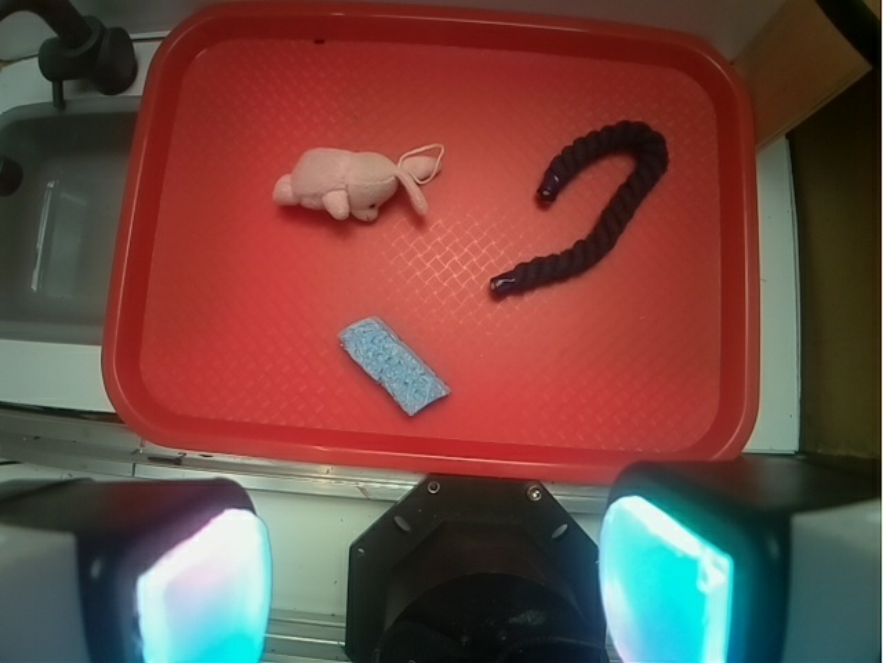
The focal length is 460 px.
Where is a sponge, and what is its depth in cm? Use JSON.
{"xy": [396, 366], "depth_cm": 27.7}
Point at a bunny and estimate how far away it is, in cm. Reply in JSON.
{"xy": [348, 184], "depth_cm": 26.8}
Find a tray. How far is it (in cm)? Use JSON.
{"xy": [744, 276], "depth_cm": 27.8}
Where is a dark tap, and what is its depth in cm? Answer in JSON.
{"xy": [68, 49], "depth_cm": 29.3}
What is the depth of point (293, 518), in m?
0.287
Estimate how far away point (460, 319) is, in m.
0.293
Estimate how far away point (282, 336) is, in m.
0.297
